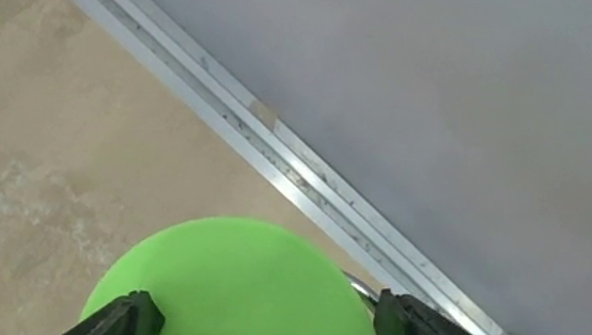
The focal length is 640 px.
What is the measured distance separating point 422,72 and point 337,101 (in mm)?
111

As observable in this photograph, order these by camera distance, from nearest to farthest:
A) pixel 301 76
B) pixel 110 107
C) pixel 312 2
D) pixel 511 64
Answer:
1. pixel 511 64
2. pixel 312 2
3. pixel 301 76
4. pixel 110 107

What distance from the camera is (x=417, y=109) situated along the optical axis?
14.57 inches

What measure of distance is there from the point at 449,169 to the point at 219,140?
19.0cm

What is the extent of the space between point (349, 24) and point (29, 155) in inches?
10.76

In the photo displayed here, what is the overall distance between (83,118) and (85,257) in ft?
0.351

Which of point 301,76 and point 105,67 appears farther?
point 105,67

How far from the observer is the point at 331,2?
34.4 centimetres

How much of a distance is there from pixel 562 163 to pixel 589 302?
13.9 centimetres

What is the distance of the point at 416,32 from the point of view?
0.310 meters

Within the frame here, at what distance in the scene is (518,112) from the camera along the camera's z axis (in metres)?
0.301

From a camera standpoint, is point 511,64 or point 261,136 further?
point 261,136

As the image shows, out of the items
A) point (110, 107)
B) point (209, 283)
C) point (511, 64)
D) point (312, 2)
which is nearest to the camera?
point (209, 283)

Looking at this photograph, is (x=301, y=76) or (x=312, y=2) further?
(x=301, y=76)

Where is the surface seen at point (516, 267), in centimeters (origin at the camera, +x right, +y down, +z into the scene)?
(15.1, 6.9, 43.9)

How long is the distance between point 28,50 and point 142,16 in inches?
3.79

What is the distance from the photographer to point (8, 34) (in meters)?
0.488

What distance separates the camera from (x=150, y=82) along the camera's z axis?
0.501m

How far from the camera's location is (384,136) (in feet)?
1.400

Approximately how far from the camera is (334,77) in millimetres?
415

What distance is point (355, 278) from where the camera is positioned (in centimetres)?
49.7

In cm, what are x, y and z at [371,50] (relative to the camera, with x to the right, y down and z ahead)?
(4.1, -6.5, 35.5)

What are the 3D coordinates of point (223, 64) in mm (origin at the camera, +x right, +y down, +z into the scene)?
(-62, -88, 541)
